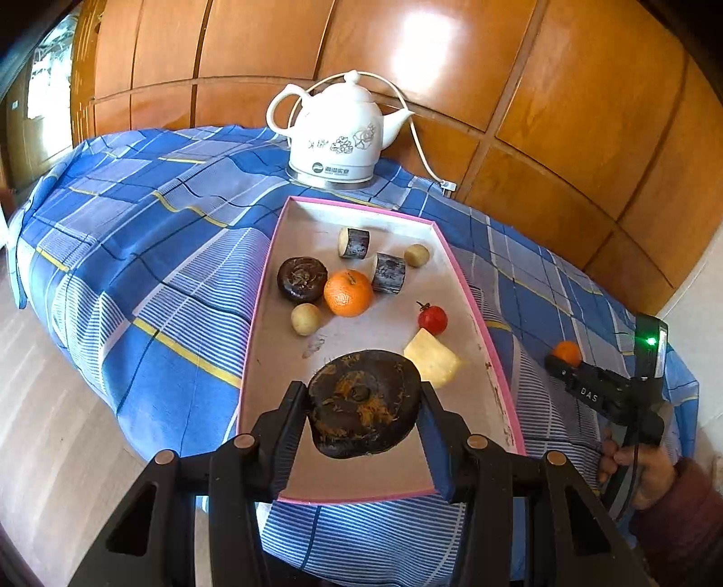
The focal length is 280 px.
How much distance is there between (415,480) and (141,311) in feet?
0.830

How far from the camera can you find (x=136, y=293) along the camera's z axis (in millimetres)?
190

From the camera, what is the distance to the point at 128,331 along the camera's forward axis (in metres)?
0.171

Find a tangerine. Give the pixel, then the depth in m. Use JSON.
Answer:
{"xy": [348, 292], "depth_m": 0.211}

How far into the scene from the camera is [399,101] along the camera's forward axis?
1.449 feet

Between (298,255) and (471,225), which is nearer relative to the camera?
(298,255)

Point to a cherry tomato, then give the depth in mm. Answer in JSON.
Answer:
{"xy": [433, 319], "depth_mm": 231}

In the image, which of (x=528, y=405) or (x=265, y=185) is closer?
(x=528, y=405)

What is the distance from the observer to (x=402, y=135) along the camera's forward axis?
49.1cm

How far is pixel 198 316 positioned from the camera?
0.654ft

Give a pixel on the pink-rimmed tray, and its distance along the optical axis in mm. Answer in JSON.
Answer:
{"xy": [444, 290], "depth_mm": 289}

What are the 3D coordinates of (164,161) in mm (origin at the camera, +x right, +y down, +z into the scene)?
(-390, -307, 389)

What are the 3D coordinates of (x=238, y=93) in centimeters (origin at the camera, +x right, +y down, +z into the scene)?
(-30.4, -56.0, 48.5)

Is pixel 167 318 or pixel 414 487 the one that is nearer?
pixel 414 487

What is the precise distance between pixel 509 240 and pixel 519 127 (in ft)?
0.807

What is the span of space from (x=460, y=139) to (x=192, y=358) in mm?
588

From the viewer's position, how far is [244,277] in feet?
0.737

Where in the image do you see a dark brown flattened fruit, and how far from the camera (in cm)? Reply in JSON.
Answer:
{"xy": [364, 403], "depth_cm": 10.2}

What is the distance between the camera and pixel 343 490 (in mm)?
143

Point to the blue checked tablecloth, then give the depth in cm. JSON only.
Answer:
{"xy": [149, 244], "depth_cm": 21.8}

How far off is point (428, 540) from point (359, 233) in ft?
0.887

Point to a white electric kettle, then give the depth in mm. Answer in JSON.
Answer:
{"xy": [337, 133], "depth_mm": 341}

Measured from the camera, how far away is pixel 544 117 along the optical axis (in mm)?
352
